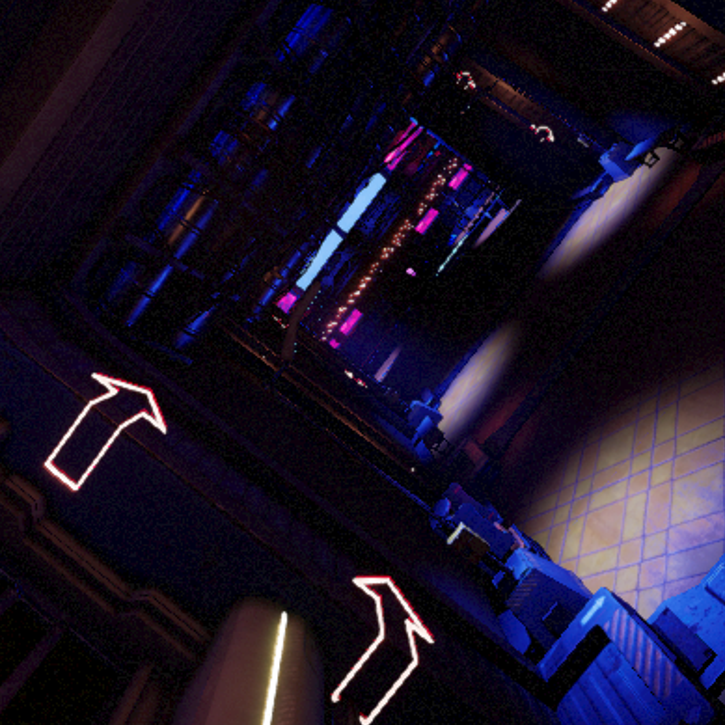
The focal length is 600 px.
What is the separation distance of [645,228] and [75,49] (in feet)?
53.2

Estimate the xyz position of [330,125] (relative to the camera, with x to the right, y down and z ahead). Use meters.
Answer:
(-0.60, -4.26, 10.27)

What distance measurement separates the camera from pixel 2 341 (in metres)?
5.98

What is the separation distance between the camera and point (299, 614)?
6477 mm

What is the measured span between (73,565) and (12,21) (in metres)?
5.62

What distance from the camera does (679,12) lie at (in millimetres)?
14491

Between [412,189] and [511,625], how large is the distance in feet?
115

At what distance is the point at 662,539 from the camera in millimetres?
9544

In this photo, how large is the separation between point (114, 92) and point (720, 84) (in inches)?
643

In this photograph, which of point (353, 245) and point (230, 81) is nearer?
point (230, 81)

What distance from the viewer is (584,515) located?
11510 mm

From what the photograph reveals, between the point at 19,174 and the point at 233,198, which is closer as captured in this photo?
the point at 19,174

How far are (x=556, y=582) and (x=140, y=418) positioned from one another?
6526 millimetres

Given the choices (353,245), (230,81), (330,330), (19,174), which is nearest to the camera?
(19,174)

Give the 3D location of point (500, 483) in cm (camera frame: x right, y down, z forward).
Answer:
(309, 273, 1516)

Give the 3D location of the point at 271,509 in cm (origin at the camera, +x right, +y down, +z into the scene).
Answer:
(-123, 185, 784)

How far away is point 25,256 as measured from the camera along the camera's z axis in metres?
7.12

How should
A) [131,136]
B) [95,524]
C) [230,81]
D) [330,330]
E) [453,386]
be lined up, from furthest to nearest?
[330,330] → [453,386] → [230,81] → [131,136] → [95,524]

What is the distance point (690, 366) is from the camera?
11635 mm

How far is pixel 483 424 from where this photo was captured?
18.7m

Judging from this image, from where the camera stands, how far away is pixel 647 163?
20.5 m

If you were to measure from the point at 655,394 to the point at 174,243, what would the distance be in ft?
29.9

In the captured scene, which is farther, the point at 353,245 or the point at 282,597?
the point at 353,245
